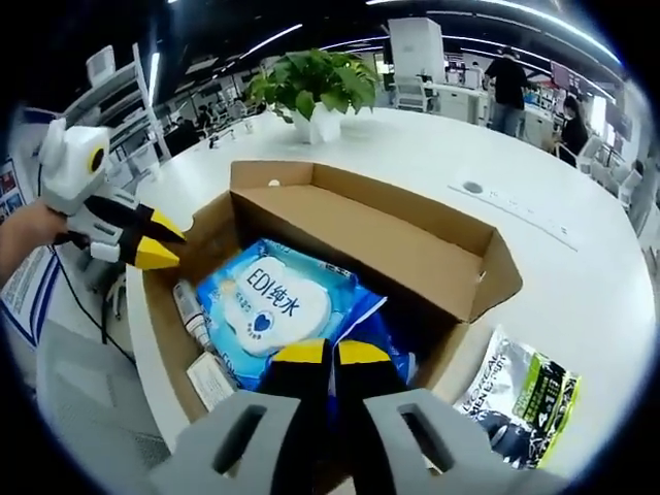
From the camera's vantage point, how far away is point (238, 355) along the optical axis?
134mm

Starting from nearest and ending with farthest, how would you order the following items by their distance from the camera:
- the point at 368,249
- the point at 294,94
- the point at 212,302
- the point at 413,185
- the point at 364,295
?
the point at 364,295
the point at 368,249
the point at 212,302
the point at 413,185
the point at 294,94

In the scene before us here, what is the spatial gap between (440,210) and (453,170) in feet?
0.750

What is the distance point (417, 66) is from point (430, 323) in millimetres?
5708

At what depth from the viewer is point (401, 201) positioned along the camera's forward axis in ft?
0.874

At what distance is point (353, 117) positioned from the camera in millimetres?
809

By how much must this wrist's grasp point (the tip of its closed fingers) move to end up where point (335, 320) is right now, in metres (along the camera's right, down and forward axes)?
(-0.008, -0.007, 0.003)

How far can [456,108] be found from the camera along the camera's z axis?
6.896ft

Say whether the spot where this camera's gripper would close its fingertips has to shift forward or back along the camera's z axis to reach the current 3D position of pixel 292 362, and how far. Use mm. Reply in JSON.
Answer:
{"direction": "back", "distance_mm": 44}

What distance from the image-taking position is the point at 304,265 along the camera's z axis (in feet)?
0.565

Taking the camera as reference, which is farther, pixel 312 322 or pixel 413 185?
pixel 413 185

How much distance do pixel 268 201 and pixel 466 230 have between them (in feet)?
0.754

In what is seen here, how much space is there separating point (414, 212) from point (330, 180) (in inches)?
5.74

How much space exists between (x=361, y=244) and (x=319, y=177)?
8.58 inches

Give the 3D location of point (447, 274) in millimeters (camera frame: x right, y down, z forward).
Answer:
(90, 24, 150)

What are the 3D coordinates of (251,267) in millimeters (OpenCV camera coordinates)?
(-77, 23, 199)

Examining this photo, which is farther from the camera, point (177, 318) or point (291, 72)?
point (291, 72)

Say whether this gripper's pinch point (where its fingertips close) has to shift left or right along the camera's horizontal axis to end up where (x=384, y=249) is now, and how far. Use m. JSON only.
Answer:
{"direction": "right", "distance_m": 0.032}

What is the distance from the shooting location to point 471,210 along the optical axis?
29.2cm

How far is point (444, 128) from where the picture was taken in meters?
0.606

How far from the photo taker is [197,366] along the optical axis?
123mm

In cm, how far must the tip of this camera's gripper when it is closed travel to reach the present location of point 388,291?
3.7

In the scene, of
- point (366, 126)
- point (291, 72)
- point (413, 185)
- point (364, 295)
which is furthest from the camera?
point (366, 126)

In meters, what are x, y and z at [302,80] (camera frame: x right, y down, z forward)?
(-0.070, -0.407, 0.428)

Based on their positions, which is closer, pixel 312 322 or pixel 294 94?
pixel 312 322

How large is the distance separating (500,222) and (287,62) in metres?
0.569

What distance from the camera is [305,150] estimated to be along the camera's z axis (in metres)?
0.576
